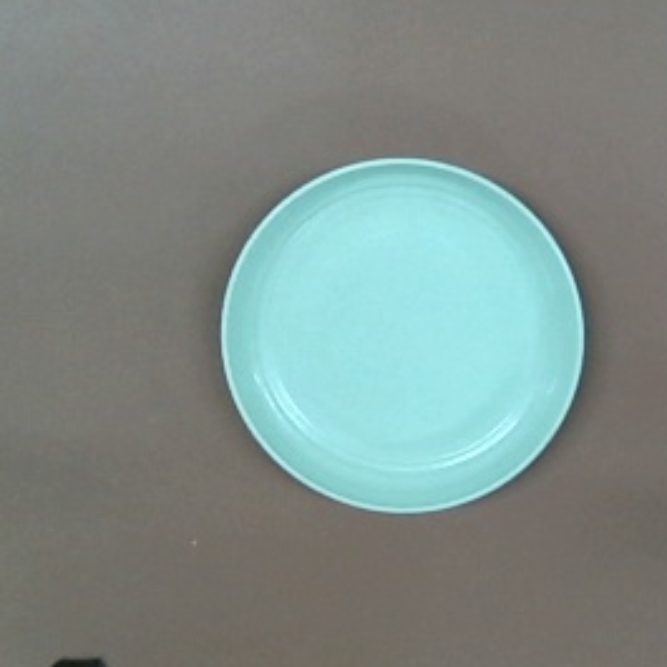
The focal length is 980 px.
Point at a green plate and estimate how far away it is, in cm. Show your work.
Pixel: (403, 336)
Edges: (276, 209), (528, 462)
Apparent size = √((528 − 276)² + (462 − 209)²) = 357 px
Actual size ≈ 19.8 cm
Depth = focal length × actual size / apparent size = 980 × 19.8 / 357 = 54.4 cm
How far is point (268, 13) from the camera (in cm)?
52.5
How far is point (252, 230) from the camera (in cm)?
54.9
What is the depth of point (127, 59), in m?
0.531
